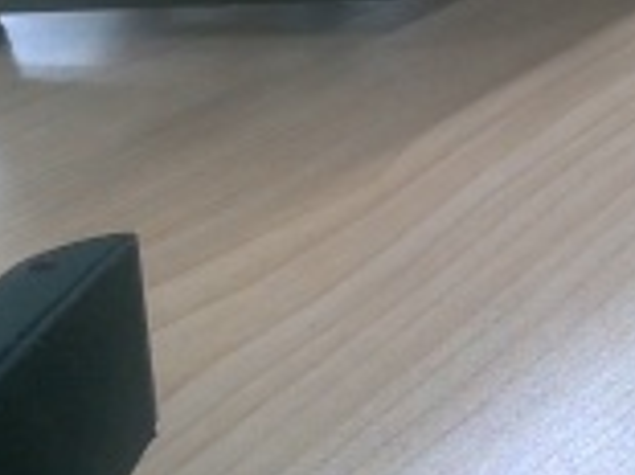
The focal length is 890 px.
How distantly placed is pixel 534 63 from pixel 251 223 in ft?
0.30

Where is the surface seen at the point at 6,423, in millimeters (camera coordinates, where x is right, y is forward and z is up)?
(-24, 74, -15)

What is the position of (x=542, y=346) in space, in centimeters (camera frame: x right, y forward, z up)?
(4.3, 16.5, -2.1)

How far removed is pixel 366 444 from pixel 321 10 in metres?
0.16

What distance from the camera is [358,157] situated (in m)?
0.22

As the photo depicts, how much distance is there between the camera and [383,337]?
0.566ft

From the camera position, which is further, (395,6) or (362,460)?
(395,6)

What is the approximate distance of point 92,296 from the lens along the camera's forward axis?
3.48 inches

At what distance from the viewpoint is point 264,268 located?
0.627 ft

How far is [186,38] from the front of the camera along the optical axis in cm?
26.7

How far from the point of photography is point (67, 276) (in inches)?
3.48

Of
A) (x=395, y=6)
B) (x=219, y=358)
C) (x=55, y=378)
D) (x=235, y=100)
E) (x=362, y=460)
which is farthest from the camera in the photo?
(x=395, y=6)

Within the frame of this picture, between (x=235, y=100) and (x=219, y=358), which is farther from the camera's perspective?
(x=235, y=100)

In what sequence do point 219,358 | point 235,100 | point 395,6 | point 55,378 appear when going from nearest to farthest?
point 55,378 < point 219,358 < point 235,100 < point 395,6

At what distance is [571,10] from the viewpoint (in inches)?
10.05

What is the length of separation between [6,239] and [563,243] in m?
0.12

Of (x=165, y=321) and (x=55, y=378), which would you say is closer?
(x=55, y=378)

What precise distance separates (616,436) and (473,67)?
0.397ft

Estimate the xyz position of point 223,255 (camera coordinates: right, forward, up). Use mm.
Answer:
(-19, 196, -4)

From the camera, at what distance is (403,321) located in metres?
0.17

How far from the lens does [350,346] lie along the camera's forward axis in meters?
0.17

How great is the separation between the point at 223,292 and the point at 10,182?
0.229 feet

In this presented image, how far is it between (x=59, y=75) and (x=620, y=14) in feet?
0.53
